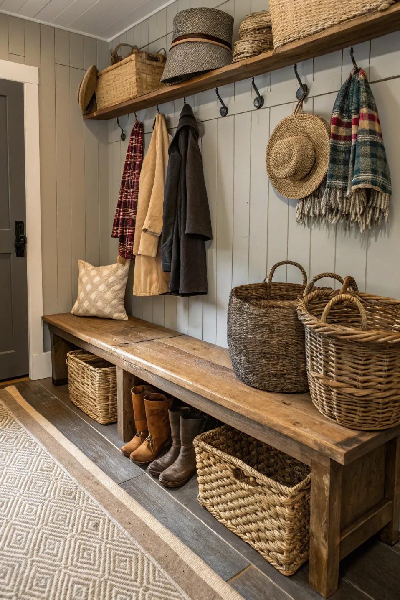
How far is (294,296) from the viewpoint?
202 centimetres

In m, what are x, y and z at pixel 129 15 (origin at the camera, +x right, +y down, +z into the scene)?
(-0.43, -1.74, 2.87)

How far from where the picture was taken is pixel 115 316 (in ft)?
9.83

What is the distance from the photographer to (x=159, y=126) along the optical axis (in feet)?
8.71

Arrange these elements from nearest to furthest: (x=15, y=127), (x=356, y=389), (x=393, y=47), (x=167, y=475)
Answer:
(x=356, y=389) → (x=393, y=47) → (x=167, y=475) → (x=15, y=127)

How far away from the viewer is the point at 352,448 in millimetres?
1329

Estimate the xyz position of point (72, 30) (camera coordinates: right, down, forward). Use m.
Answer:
(-0.84, -1.78, 3.10)

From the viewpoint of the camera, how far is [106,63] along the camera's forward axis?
10.8 feet

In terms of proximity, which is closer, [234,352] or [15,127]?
[234,352]

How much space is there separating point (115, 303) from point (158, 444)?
1.06 metres

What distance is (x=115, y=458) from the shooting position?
2240 mm

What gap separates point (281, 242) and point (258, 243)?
144mm

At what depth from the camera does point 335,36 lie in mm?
1632

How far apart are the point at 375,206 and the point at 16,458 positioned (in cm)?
189

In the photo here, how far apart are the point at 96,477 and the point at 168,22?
2.47 metres

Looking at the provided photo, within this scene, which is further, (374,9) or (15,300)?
(15,300)

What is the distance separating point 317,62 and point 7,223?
207cm

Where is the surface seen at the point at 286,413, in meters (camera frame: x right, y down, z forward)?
(0.28, 0.37, 1.55)

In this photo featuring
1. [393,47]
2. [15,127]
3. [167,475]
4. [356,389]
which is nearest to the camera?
[356,389]

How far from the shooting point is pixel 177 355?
88.9 inches

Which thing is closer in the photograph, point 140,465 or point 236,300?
point 236,300

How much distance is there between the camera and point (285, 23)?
5.72 feet

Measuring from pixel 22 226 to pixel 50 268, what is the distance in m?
0.33
